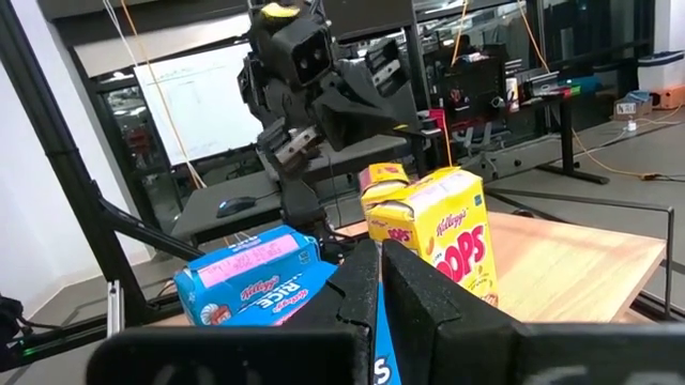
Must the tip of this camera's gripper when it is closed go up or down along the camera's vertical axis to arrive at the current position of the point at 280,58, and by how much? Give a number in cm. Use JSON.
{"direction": "up", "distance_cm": 15.1}

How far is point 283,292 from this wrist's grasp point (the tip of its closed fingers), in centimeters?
5.8

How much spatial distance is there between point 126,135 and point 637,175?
4707 mm

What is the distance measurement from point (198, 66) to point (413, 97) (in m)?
2.165

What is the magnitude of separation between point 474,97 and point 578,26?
303.9 cm

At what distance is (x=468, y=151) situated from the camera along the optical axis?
3.713 m

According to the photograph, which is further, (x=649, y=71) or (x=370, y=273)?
(x=649, y=71)

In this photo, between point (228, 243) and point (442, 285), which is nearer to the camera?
point (442, 285)

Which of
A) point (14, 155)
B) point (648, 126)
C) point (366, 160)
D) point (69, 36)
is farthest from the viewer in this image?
point (648, 126)

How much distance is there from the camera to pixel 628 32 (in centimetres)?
447.1

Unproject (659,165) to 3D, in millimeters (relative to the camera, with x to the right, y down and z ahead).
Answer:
(2579, -231, 2864)

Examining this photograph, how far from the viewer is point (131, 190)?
3.632 meters

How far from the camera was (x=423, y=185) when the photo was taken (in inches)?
8.84

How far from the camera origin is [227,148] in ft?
11.601

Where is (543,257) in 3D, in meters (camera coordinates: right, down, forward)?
(0.192, 0.064, 0.344)

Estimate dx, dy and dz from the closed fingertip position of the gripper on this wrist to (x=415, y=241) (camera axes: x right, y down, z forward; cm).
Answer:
(2.8, 1.0, 9.5)

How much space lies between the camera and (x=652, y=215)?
2177 mm

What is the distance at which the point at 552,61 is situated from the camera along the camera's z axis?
14.550 ft

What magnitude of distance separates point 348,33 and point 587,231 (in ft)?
12.051

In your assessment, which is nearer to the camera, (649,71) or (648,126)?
(648,126)

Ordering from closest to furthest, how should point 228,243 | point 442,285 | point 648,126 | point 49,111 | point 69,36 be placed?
point 442,285 < point 49,111 < point 228,243 < point 69,36 < point 648,126

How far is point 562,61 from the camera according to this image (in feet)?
14.609

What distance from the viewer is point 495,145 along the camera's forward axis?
13.450ft

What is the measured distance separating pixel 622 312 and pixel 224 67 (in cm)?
368.4

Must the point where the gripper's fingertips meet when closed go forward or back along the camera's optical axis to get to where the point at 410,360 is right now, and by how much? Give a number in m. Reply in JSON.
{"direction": "back", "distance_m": 0.035}

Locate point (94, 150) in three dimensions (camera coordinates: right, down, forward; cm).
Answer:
(-257.1, -42.9, 344.2)

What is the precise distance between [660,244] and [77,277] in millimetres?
4303
